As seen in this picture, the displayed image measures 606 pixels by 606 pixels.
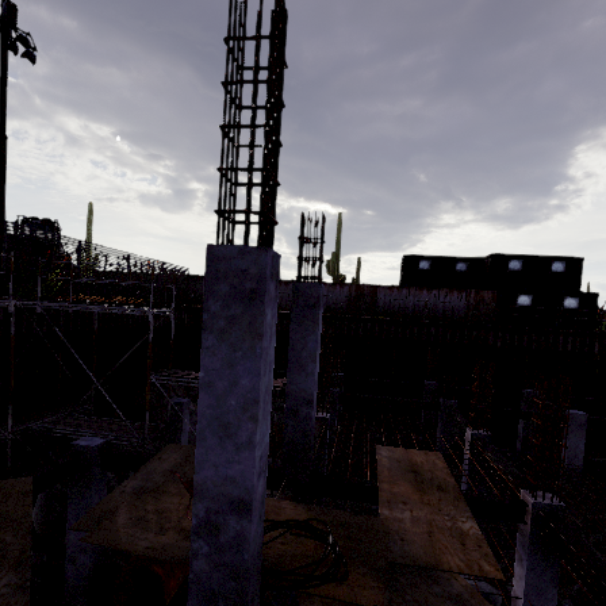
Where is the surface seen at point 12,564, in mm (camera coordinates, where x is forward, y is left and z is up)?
(5340, 3793, -3422)

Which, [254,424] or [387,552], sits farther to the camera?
[387,552]

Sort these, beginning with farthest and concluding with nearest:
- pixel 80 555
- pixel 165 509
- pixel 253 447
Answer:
pixel 80 555, pixel 165 509, pixel 253 447

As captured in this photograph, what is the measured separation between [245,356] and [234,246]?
1.04 meters

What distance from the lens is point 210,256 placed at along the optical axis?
414 centimetres

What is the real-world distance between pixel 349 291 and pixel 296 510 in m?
24.3

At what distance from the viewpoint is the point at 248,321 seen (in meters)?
4.07

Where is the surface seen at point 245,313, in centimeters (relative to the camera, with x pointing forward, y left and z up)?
(408, 55, -10)

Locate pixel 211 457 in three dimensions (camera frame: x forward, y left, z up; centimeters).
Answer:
(409, 89, -151)

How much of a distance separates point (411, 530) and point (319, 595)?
8.10 ft

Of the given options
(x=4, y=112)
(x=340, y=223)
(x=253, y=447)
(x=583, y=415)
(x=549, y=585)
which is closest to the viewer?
(x=253, y=447)

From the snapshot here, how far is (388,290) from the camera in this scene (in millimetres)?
30572

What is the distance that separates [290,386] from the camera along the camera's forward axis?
9.04m

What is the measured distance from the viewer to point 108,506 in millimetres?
7095

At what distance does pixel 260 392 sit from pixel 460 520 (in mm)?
5579

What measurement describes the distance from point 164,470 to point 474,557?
19.9ft

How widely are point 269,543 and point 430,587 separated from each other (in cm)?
230

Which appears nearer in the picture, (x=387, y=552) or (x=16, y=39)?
(x=387, y=552)

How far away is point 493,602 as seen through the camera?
31.8 feet

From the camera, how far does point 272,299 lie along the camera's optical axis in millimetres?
4376

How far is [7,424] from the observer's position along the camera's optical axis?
43.7ft

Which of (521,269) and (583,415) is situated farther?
(521,269)

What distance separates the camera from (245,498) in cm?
403
